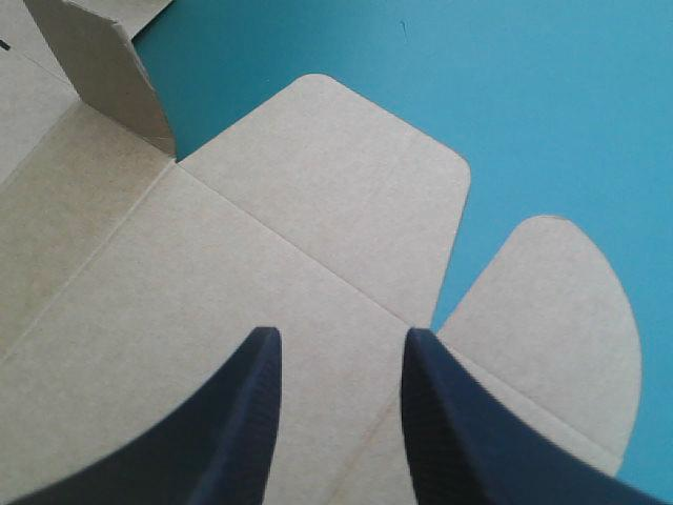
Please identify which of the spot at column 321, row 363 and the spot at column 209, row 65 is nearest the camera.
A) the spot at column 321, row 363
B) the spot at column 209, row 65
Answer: A)
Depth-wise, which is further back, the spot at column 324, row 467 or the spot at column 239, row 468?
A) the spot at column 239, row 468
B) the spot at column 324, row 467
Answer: B)
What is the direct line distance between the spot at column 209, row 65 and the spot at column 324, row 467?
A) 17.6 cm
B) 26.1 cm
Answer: B)
